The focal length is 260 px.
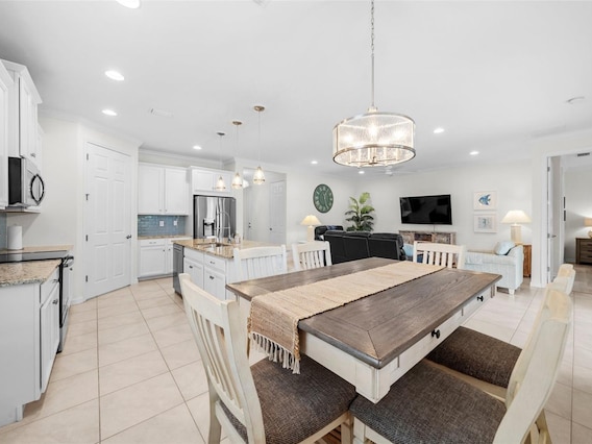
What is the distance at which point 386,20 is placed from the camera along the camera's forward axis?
1768 millimetres

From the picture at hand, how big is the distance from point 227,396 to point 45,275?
1.52m

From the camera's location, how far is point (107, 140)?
4.13 meters

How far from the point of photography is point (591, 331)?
261cm

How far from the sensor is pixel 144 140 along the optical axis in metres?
4.59

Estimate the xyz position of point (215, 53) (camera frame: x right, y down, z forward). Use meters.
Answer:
(-0.67, -1.41, 2.21)

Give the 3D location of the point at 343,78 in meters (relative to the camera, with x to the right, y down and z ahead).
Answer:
(0.47, -1.40, 2.53)

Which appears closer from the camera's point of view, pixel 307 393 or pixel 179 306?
pixel 307 393

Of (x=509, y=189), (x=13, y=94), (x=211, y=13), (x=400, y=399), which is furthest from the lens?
(x=509, y=189)

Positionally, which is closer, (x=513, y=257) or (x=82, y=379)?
(x=82, y=379)

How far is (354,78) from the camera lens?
2.52m

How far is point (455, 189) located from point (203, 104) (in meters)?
6.14

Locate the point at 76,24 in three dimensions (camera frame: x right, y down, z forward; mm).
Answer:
(-1563, -1416, 1944)

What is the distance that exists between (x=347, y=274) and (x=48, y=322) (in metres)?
2.10

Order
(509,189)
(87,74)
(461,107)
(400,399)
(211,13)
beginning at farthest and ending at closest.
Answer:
(509,189), (461,107), (87,74), (211,13), (400,399)

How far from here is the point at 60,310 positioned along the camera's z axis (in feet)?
7.74

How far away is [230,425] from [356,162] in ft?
5.46

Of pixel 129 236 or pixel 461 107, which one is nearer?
pixel 461 107

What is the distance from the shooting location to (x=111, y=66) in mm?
2439

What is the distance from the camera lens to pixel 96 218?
3.96m

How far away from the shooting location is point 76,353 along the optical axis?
239 cm

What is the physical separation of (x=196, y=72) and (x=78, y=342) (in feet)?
9.19

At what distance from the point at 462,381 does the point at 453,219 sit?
639cm
